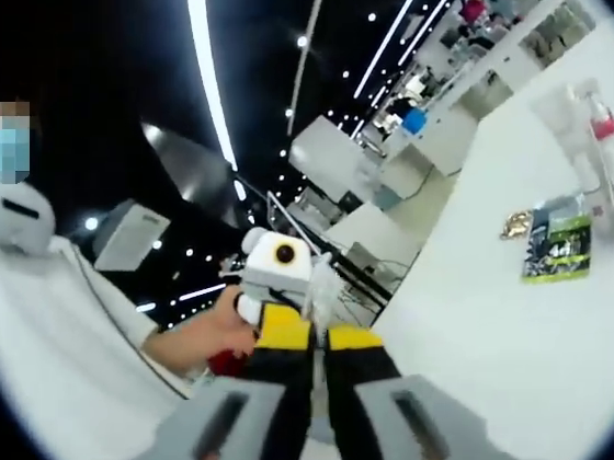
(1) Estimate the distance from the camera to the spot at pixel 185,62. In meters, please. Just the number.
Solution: 1.54
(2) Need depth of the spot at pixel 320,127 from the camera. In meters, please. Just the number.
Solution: 4.30
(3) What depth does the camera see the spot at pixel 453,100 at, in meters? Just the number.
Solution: 1.91
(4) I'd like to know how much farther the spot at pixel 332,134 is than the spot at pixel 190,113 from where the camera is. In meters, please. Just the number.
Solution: 2.15
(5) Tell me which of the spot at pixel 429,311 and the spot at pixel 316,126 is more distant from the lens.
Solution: spot at pixel 316,126
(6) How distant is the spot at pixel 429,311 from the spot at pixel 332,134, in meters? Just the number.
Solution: 4.43
